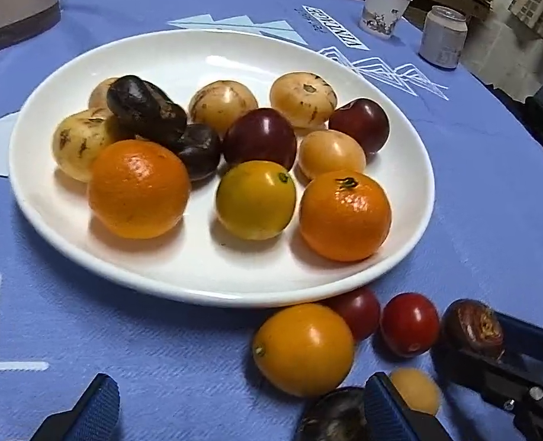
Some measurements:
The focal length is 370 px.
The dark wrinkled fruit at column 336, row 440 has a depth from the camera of 11.0 centimetres.
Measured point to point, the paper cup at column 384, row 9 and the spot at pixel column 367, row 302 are 50.1 centimetres apart.
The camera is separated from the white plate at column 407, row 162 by 22.9 centimetres.
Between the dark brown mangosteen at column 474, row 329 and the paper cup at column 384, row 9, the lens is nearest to the dark brown mangosteen.
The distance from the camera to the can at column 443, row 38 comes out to 44.8 centimetres.
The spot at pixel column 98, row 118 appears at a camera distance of 16.8 centimetres.
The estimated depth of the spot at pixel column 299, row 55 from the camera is 29.0 centimetres.
